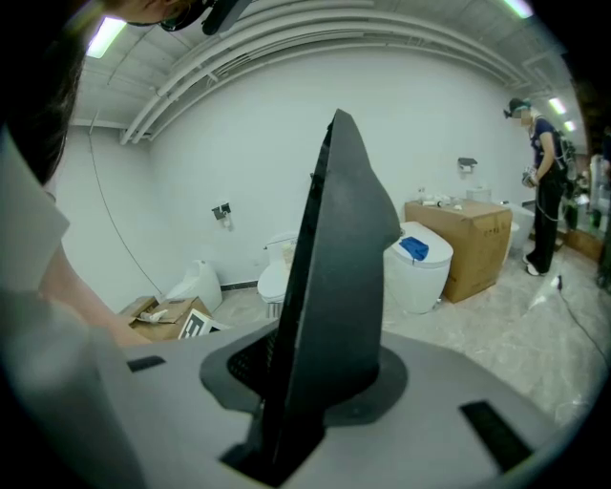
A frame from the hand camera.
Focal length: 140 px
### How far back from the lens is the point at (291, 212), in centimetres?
142.0 centimetres.

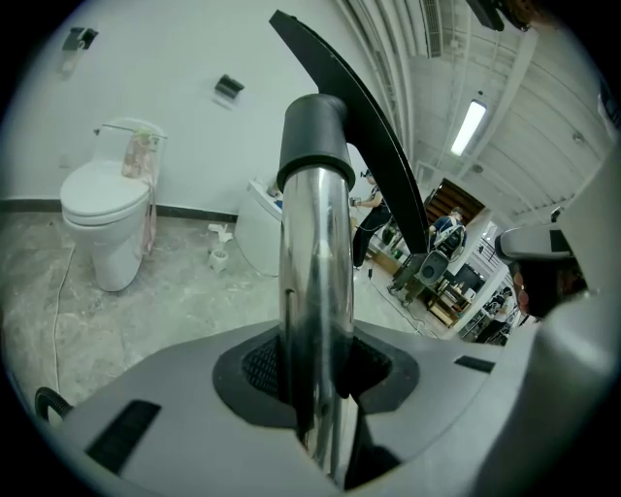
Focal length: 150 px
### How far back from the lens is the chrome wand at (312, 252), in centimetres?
7.5 centimetres.

